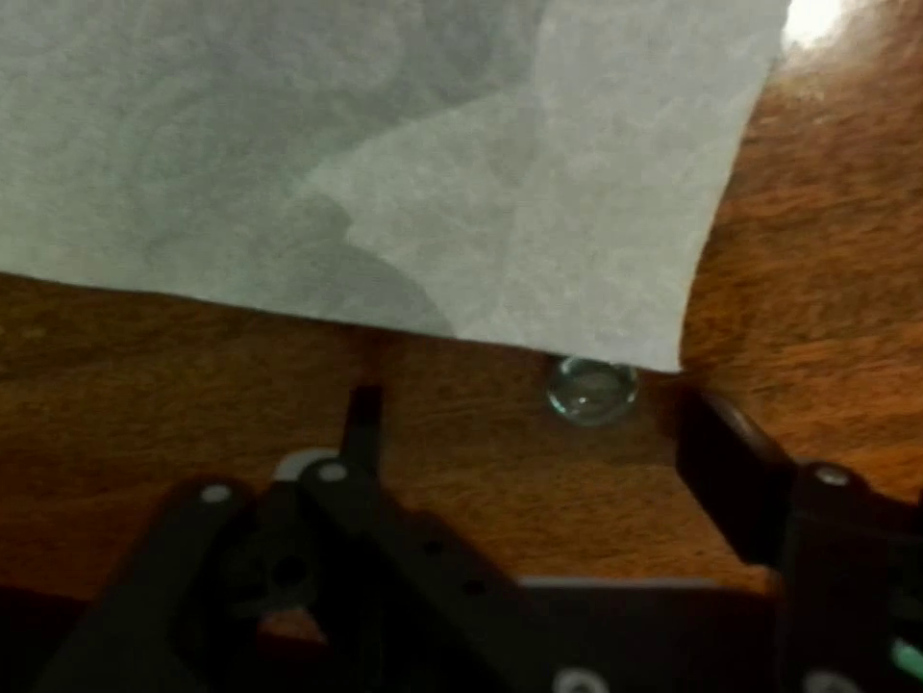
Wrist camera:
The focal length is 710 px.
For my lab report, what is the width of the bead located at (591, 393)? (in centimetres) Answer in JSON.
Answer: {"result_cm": 2.1}
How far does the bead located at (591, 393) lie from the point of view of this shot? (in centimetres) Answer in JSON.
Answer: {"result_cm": 16.2}
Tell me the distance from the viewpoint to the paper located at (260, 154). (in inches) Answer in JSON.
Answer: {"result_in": 5.6}
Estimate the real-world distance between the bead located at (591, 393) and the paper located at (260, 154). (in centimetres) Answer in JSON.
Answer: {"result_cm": 9.0}
